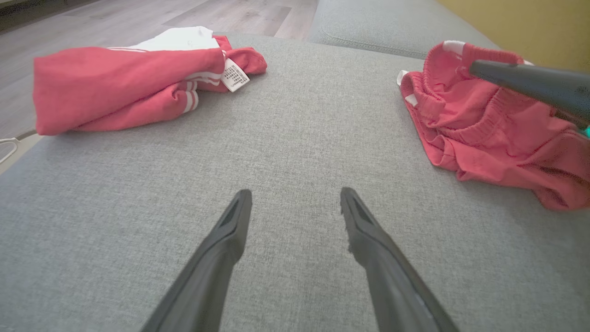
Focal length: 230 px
What's the camera depth reading for the wrists at (115, 87)?
[A] 0.7 inches
[B] 3.1 inches
[C] 6.7 inches
[D] 1.4 inches

C

How distant is the shorts at (484, 129) from pixel (257, 97)?
[A] 18.9 inches
[B] 12.3 inches
[C] 8.0 inches
[D] 29.2 inches

C

In this image, is pixel (383, 164) over 5.6 inches away from the camera?
[A] No
[B] Yes

B

Which would the camera see as farther away: pixel (232, 142) or pixel (266, 260)?
[A] pixel (266, 260)
[B] pixel (232, 142)

B

How far is the wrists at (115, 87) to pixel (147, 283)?
[A] 3.3 inches
[B] 10.1 inches
[C] 5.8 inches
[D] 1.9 inches

C

How far into the scene is the shorts at (484, 129), counting from the camera?
[A] 0.7 inches
[B] 1.5 inches
[C] 6.8 inches
[D] 3.2 inches

C

Please tell me the depth of pixel (416, 115) as seen from the camera.
[A] 16.5 inches
[B] 4.8 inches
[C] 30.8 inches
[D] 8.9 inches

D

Is the separation between pixel (147, 283) and the camera under 7.2 inches?
[A] Yes
[B] No

A

